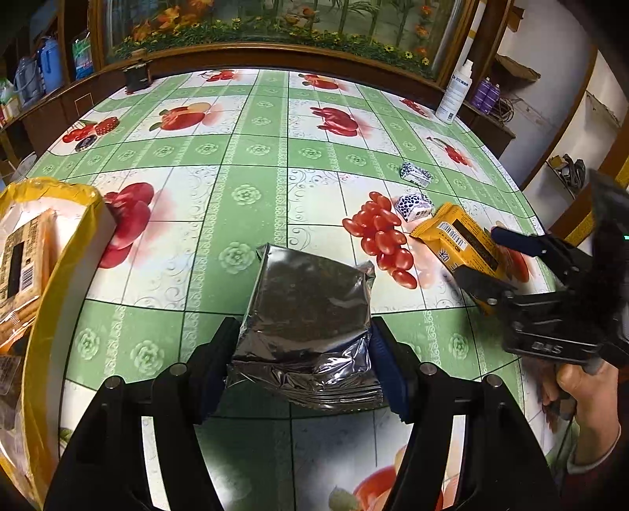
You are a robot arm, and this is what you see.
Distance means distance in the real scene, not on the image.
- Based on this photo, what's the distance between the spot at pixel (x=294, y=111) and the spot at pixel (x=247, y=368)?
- 313 mm
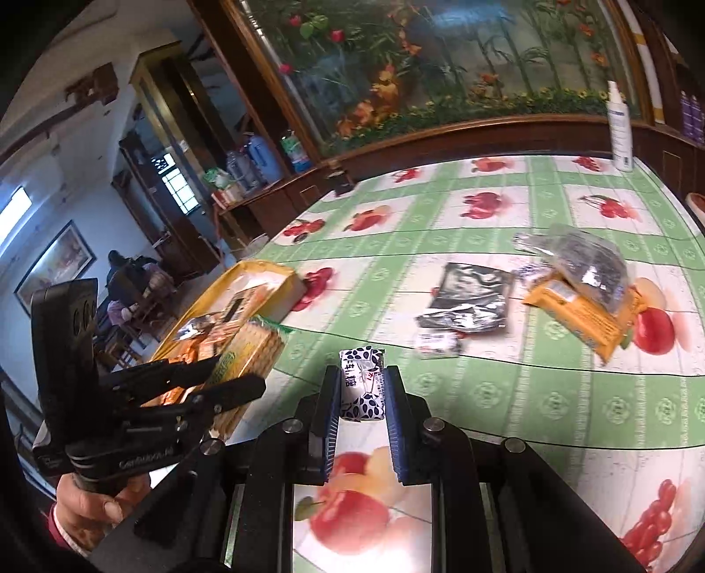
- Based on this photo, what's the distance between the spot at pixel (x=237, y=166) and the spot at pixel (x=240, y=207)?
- 503 mm
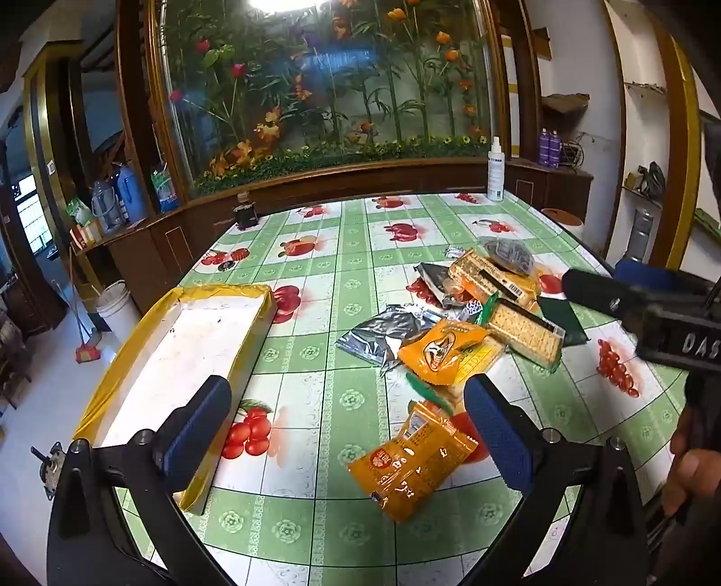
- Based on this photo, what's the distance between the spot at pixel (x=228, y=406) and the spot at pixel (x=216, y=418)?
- 11 mm
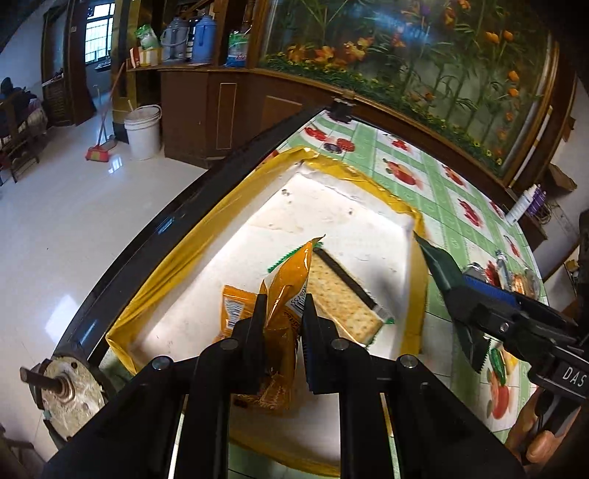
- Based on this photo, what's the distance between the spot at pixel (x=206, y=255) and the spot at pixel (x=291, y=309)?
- 115 mm
